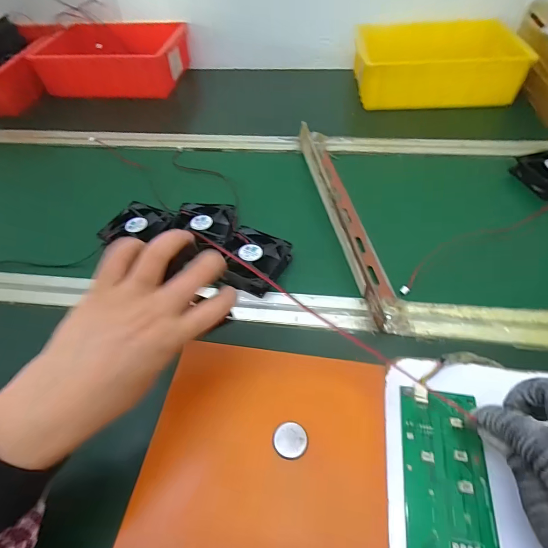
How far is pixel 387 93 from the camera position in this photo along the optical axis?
642 mm

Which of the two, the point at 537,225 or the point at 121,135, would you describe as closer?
the point at 537,225

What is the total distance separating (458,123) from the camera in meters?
0.692

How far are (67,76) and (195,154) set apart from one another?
0.351 m

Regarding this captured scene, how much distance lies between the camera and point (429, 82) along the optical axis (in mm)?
632

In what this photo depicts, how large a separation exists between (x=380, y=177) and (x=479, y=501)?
44.5 cm

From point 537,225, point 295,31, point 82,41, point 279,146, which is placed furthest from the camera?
point 295,31

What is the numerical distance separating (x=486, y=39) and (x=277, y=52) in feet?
1.477

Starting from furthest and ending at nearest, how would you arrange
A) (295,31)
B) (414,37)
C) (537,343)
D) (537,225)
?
(295,31), (414,37), (537,225), (537,343)

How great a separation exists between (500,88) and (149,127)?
0.749 m

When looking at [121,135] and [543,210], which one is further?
[121,135]

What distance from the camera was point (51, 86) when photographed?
72.0 cm

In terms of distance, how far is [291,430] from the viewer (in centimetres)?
29.9

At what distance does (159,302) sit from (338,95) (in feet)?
1.980

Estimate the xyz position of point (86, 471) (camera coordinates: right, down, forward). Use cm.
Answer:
(-22.6, 23.8, 41.8)

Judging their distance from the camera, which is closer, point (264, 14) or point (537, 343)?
point (537, 343)

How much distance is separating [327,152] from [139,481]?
1.737ft

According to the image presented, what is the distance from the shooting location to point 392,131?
2.346ft

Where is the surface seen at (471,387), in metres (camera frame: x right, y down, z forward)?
(0.183, 0.106, 0.321)

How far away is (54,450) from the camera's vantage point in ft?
0.647

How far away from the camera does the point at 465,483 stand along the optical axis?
271 mm

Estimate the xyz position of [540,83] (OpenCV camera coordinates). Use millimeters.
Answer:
(466, -333, 605)

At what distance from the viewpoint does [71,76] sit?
0.705 m
